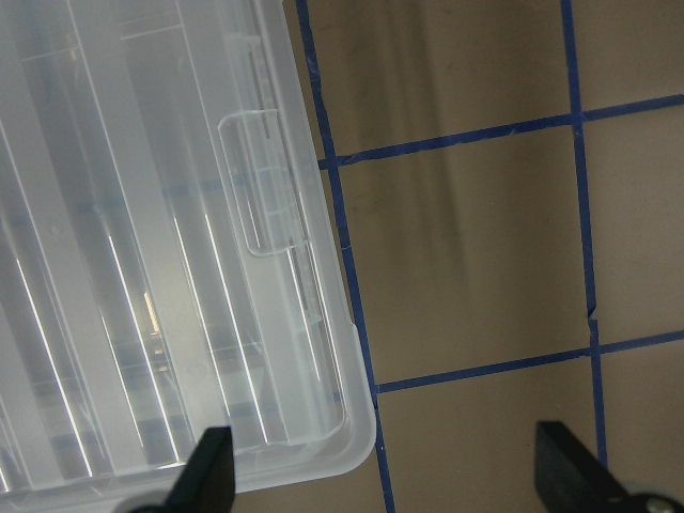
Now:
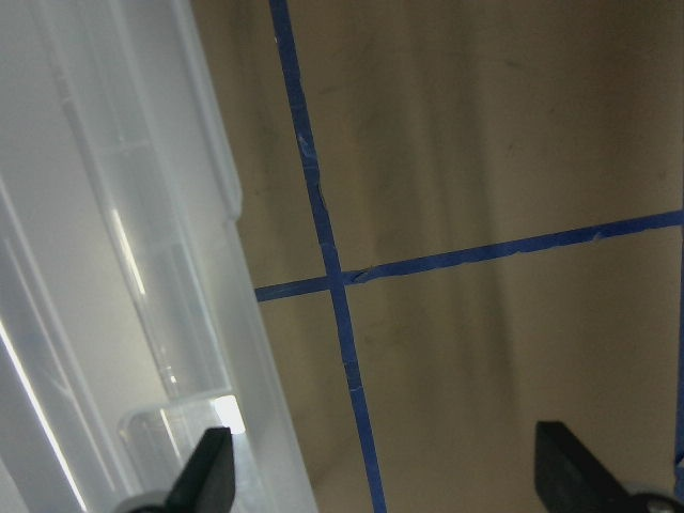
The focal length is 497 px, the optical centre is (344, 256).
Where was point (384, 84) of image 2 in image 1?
[363, 24]
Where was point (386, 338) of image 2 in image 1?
[367, 207]
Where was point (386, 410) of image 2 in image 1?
[368, 266]
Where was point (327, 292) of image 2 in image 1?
[326, 171]
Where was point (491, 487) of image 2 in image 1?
[448, 334]
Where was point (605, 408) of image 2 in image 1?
[530, 268]
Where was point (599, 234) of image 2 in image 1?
[514, 130]
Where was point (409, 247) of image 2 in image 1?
[383, 138]
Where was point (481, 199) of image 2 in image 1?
[431, 104]
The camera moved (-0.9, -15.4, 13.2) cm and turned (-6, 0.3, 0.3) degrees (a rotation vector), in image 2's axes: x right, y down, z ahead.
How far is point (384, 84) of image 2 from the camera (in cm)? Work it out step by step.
In image 1: (363, 24)
Lens distortion: small
With the camera's turn undone = (363, 24) rotated by (6, -0.3, -0.3) degrees = (360, -43)
Parallax in y = -43 - 84 = -127 px
Pixels from centre = -43 - 256 = -299 px
Depth = (focal length · move down - pixels from centre · move ahead) / parallax = (497 · (-15.4) - (-299) · 13.2) / (-127) = (-7653.8 - (-3946.8)) / (-127) = -3707 / (-127) = 29.2 cm
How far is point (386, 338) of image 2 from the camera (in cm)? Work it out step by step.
In image 1: (367, 207)
Lens distortion: small
With the camera's turn undone = (367, 207) rotated by (6, -0.3, -0.3) degrees = (364, 154)
Parallax in y = 154 - 338 = -184 px
Pixels from centre = 154 - 256 = -102 px
Depth = (focal length · move down - pixels from centre · move ahead) / parallax = (497 · (-15.4) - (-102) · 13.2) / (-184) = (-7653.8 - (-1346.4)) / (-184) = -6307.4 / (-184) = 34.3 cm
